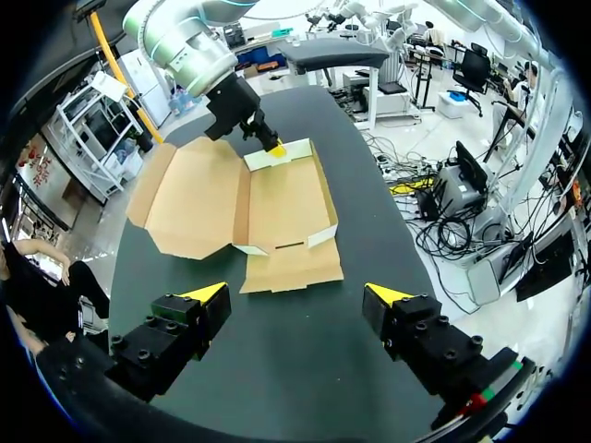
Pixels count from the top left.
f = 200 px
The camera is separated from the surface at (411, 183) by 115.0cm.
In this image, the depth of the surface at (428, 243) is roughly 85.3cm.
Of the surface at (282, 293) and the surface at (260, 126), the one with the larger depth is the surface at (260, 126).
In camera coordinates, the surface at (337, 187) has a depth of 33.7cm.
